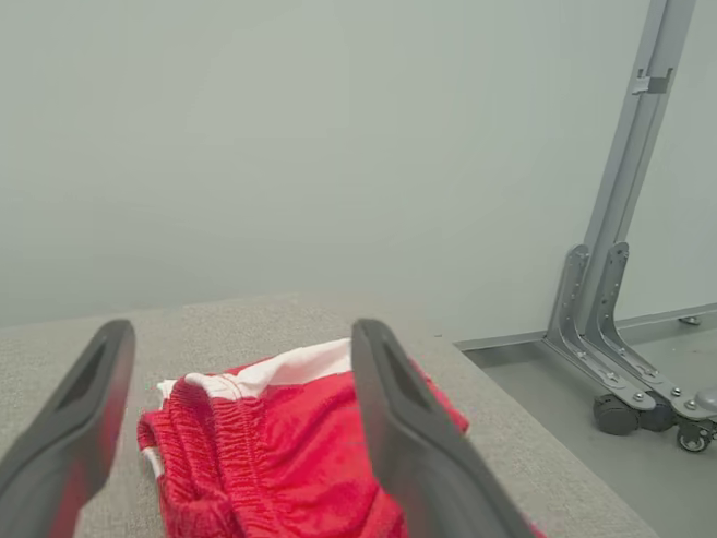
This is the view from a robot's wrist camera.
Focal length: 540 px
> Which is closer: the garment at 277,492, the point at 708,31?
the garment at 277,492
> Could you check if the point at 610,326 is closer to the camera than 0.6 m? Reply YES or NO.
NO
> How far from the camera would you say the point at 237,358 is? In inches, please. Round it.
14 in
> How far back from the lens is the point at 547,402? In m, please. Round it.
0.94 m
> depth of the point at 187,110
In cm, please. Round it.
64 cm
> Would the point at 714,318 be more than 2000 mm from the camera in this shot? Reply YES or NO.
NO
